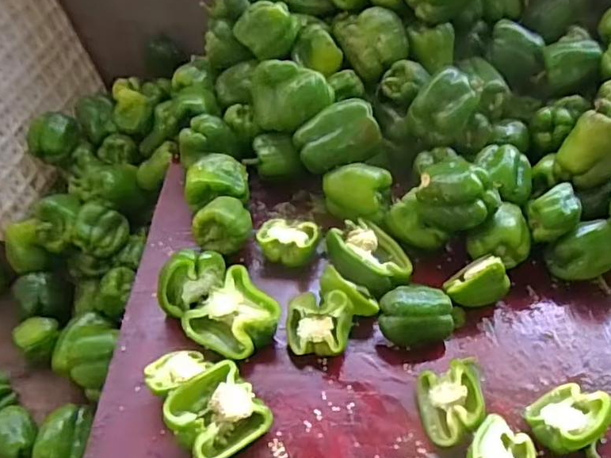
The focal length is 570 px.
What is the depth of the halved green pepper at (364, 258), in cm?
71.2
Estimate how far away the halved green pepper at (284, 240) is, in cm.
73.0
